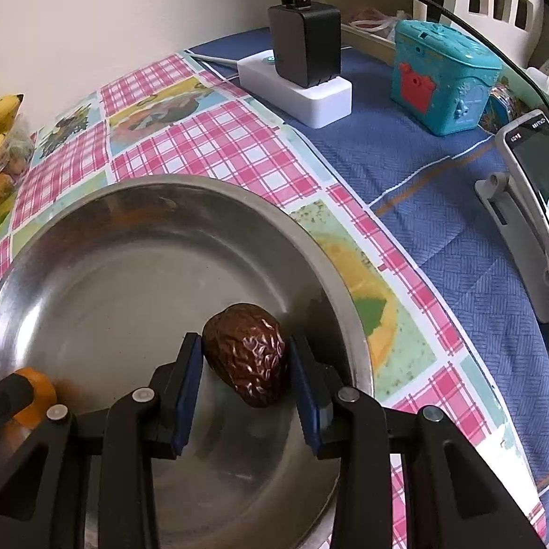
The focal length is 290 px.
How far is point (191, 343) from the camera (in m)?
0.108
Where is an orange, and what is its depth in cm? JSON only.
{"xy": [30, 416], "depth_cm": 11.4}
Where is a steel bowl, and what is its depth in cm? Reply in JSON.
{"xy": [98, 301], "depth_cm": 16.7}
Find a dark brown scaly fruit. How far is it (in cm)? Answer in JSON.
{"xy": [242, 339], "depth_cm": 10.8}
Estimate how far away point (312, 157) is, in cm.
18.3
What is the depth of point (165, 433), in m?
0.067
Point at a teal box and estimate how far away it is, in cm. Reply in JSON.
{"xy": [445, 74], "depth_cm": 13.5}
